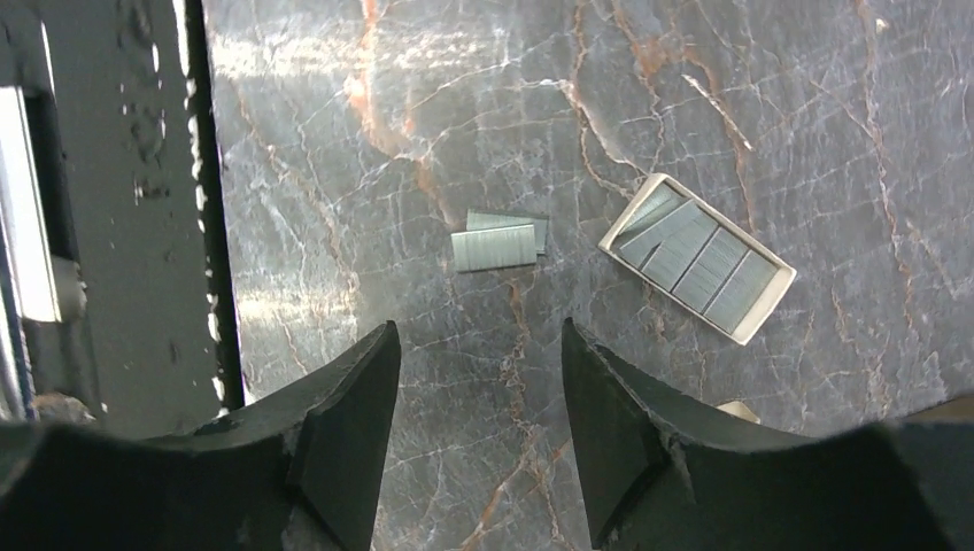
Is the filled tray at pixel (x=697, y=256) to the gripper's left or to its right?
right
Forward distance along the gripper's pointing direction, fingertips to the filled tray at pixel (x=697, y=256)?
about 0.025 metres
